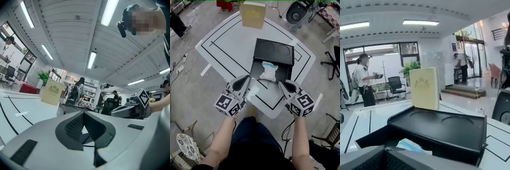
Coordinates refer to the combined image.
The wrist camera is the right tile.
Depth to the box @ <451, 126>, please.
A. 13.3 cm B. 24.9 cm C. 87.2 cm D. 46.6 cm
B
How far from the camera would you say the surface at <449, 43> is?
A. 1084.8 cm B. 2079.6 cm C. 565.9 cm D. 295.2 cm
C
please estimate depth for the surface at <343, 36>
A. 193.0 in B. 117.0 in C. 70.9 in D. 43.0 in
B
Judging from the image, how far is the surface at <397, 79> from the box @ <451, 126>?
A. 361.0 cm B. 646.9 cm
A
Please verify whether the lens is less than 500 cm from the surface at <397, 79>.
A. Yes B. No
A
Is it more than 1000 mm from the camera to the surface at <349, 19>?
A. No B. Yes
B
